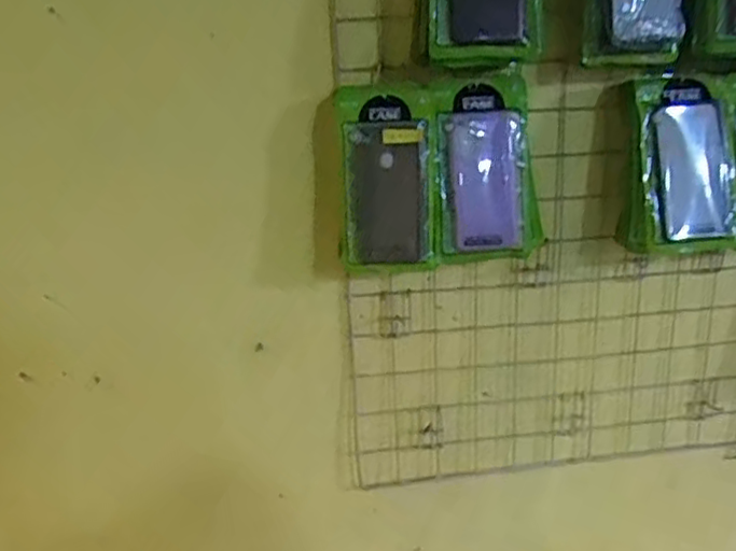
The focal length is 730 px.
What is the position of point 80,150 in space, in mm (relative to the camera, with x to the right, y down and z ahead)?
(-335, -146, 848)

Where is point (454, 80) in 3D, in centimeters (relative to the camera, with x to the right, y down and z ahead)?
(9.7, -21.9, 81.4)

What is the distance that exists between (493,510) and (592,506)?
0.496 feet

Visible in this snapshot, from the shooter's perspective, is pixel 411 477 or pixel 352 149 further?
pixel 411 477

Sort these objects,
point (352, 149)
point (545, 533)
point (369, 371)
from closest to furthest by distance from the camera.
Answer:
1. point (352, 149)
2. point (369, 371)
3. point (545, 533)

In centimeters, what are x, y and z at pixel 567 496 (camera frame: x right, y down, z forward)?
(29.4, 32.6, 107.0)

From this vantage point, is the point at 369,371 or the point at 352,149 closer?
the point at 352,149

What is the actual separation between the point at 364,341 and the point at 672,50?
0.508 m

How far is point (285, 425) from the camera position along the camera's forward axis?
98.6 cm

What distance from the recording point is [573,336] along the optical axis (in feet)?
3.316

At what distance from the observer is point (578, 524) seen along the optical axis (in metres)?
1.092

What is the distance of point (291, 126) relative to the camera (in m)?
0.845

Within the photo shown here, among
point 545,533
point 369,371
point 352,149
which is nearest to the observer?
point 352,149

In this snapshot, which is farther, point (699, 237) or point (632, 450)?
point (632, 450)

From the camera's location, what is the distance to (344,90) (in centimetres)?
82.2

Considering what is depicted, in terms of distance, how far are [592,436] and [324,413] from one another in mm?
392

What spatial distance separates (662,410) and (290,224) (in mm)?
607

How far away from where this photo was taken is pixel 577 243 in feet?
3.159

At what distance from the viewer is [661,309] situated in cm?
101.1

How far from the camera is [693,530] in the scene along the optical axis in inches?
44.73

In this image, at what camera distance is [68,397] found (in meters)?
0.943

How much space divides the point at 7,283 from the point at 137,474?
0.306m

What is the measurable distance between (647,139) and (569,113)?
0.334 ft
